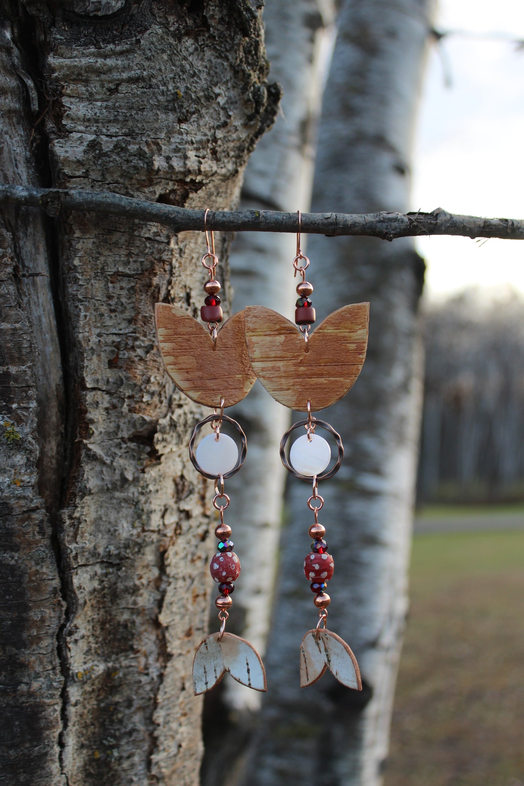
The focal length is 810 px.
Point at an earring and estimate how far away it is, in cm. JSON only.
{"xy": [214, 454], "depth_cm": 23.2}
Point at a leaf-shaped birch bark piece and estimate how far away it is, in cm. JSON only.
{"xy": [309, 365], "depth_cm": 23.0}
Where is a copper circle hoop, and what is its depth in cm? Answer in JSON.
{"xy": [239, 455], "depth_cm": 23.9}
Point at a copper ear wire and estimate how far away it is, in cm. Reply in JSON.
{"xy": [209, 249], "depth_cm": 23.7}
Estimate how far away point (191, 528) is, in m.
0.245
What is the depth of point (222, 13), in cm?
22.0
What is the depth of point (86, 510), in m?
0.222
